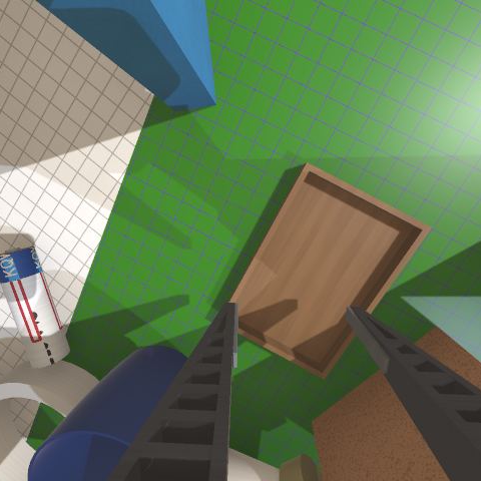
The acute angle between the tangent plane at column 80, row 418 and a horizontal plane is 89 deg.
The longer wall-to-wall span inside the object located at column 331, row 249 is 9.0 centimetres.
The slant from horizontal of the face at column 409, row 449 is 90 deg.
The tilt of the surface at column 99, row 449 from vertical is 4 deg.
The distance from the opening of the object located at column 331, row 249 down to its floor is 0.8 centimetres.
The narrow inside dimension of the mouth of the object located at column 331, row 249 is 6.0 centimetres.
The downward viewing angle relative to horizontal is 77 deg.
